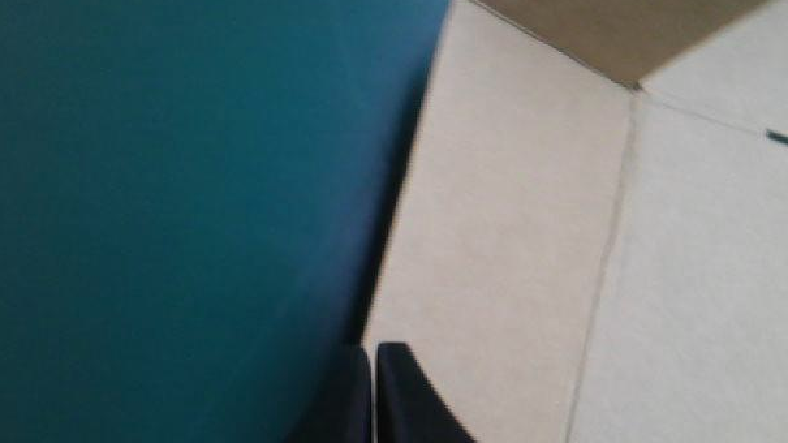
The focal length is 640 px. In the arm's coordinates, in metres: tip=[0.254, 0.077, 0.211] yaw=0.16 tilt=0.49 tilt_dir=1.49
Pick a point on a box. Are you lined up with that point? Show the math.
Box: pixel (606, 270)
Spot straight below the gripper: (325, 338)
Offset right in the picture ~ 0.119 m
Offset up in the picture ~ 0.026 m
Picture right, in the arm's axes = (cos(yaw), sin(yaw)) = (cos(0.16), sin(0.16)) = (0.987, 0.159)
Picture up, in the arm's axes = (-sin(yaw), cos(yaw)) = (-0.159, 0.987)
Move = offset right * picture right + offset up * picture up = 0.119 * (0.987, 0.159) + 0.026 * (-0.159, 0.987) = (0.113, 0.045) m
Target = tip + move = (0.254, 0.077) + (0.113, 0.045) = (0.367, 0.122) m
Length of the move = sqrt(0.113**2 + 0.045**2) = 0.122 m
Lined up (within 0.02 m)? 0.122 >= 0.02, so no
